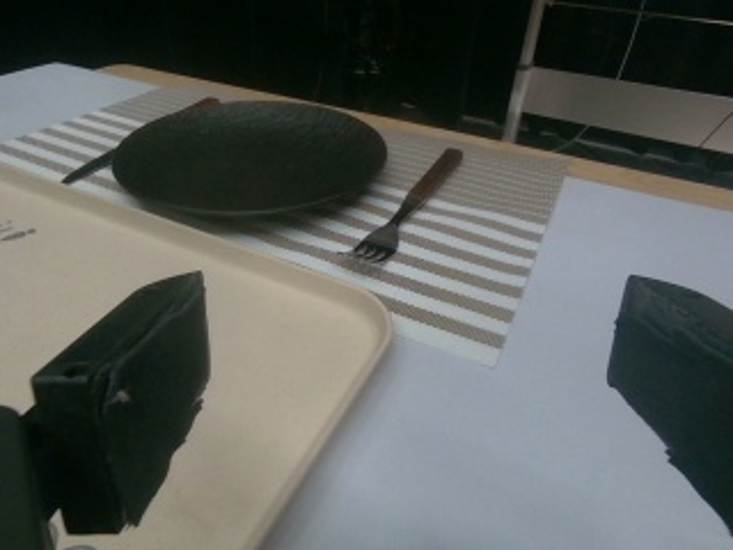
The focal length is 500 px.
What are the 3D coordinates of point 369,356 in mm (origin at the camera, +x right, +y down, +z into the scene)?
(2, 40, 244)

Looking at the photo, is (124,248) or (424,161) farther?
(424,161)

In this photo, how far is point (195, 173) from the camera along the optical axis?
380 millimetres

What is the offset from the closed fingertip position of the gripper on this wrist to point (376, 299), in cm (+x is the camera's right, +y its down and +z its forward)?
(-0.2, 0.6, 14.8)

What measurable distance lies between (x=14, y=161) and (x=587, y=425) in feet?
1.506

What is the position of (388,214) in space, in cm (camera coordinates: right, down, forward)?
(1.6, -4.4, 36.1)

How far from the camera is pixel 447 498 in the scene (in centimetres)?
19.2

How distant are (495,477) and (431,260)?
5.89 inches

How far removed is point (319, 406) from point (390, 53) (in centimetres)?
205.7

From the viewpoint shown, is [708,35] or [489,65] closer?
[708,35]

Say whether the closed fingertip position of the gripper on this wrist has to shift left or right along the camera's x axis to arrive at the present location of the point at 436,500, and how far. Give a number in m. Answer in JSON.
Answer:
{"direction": "right", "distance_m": 0.020}

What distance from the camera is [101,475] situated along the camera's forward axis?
0.063 meters

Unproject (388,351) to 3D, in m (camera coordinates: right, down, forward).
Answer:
(0.011, 0.039, 0.252)

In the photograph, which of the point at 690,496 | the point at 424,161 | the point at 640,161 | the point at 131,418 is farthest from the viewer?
the point at 640,161

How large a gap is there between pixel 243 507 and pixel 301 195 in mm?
217

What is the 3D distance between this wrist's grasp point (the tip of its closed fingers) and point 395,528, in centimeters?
11.0

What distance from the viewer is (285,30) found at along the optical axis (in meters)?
1.492

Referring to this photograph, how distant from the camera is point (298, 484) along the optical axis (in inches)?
7.18

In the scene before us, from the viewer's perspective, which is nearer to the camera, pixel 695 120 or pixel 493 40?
pixel 695 120

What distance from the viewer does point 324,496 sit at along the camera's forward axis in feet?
0.625

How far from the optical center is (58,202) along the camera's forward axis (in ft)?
1.138

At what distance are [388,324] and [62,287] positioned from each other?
185mm

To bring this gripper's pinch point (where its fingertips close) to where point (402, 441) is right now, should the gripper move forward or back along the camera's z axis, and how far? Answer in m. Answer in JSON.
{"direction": "forward", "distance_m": 0.099}

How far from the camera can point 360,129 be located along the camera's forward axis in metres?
0.432

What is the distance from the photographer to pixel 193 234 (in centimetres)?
30.4

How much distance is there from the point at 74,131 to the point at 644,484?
51.2 centimetres

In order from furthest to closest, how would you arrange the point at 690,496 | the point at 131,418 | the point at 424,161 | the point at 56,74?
the point at 56,74 > the point at 424,161 > the point at 690,496 > the point at 131,418
